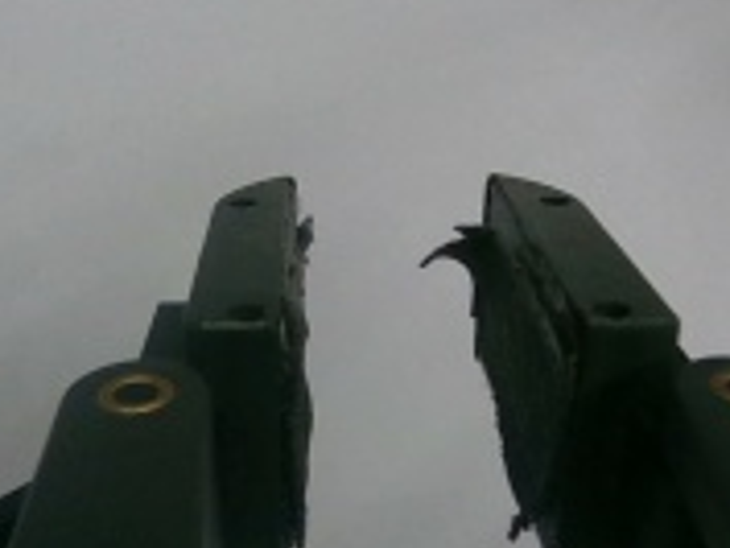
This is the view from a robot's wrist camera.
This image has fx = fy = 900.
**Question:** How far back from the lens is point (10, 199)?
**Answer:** Roughly 183 millimeters

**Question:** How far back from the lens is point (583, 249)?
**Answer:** Roughly 91 millimeters

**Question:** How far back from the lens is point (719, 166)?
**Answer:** Roughly 243 millimeters

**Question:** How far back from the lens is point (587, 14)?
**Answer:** Roughly 259 millimeters

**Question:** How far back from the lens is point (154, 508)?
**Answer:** Roughly 61 millimeters

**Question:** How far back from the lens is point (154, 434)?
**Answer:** Roughly 69 millimeters

